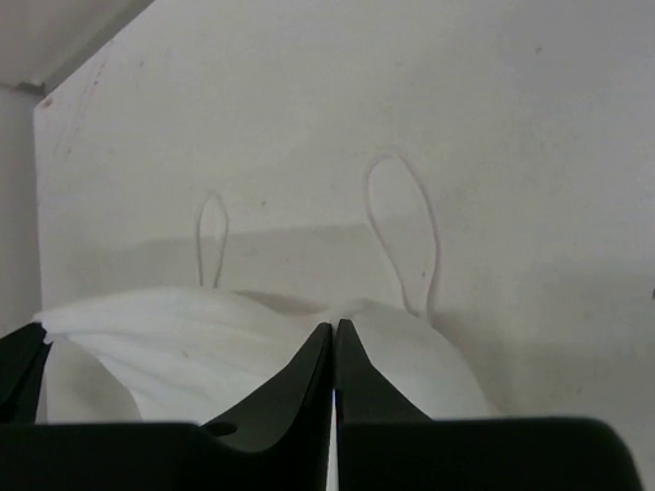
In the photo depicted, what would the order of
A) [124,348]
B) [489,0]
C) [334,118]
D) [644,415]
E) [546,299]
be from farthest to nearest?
1. [124,348]
2. [334,118]
3. [489,0]
4. [546,299]
5. [644,415]

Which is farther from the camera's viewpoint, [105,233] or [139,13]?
[105,233]

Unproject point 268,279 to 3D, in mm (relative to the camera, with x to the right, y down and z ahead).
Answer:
(-39, 23, 335)

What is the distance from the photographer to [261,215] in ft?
1.123

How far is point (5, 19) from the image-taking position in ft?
1.750

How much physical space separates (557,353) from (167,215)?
0.333 m

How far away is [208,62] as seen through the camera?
38.8 cm

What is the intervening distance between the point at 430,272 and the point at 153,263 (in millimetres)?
286

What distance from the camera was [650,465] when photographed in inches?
6.99

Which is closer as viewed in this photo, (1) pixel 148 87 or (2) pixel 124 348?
(2) pixel 124 348

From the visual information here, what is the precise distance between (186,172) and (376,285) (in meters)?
0.212

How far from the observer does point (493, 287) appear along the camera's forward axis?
0.735ft

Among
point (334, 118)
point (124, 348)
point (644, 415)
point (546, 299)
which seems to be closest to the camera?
point (644, 415)

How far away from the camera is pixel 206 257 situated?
1.273 ft

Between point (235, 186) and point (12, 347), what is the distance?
19.6cm

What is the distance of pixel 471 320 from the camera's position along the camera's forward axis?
0.760 ft

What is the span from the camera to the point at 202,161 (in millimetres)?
392

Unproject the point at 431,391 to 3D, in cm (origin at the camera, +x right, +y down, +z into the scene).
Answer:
(5.2, 7.3, 24.2)

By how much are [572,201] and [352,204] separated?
12.1 centimetres

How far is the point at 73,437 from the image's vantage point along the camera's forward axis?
0.034 metres

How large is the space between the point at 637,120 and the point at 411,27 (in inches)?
4.87

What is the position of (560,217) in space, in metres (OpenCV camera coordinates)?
(0.098, -0.012, 0.204)
